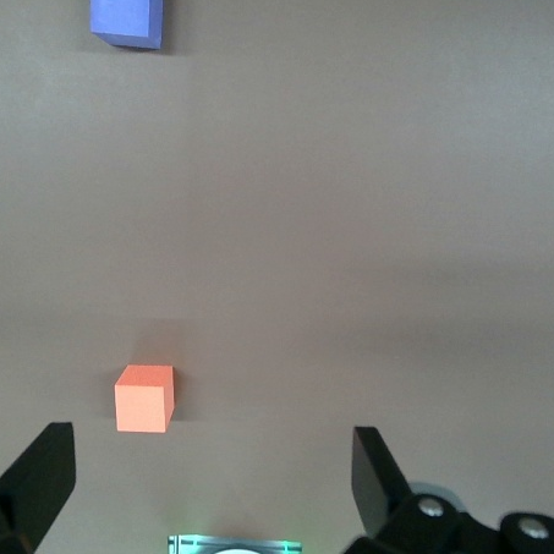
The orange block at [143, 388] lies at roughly 57 cm from the camera.
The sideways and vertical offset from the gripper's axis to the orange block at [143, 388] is 11 cm left and 14 cm down.
